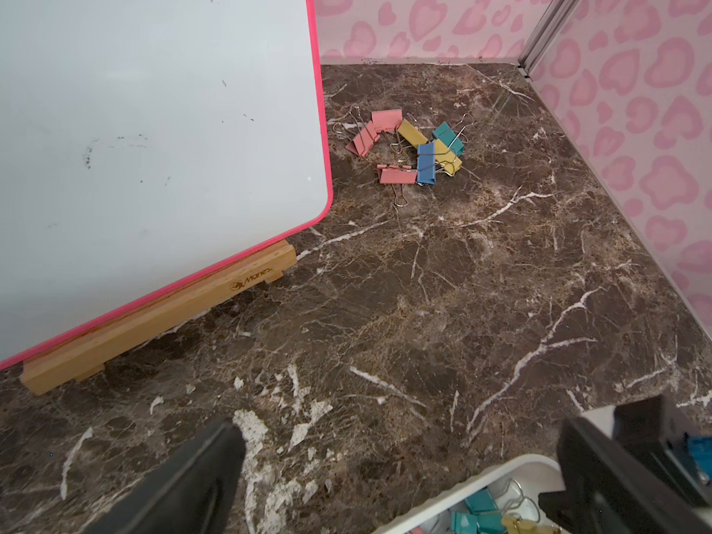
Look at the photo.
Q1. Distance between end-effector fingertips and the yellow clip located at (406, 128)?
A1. ~44.5 cm

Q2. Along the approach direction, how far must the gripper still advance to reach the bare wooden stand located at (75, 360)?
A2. ~10.6 cm

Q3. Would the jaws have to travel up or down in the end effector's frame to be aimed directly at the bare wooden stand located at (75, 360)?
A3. Down

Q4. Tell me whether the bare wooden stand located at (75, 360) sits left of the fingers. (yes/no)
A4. Yes

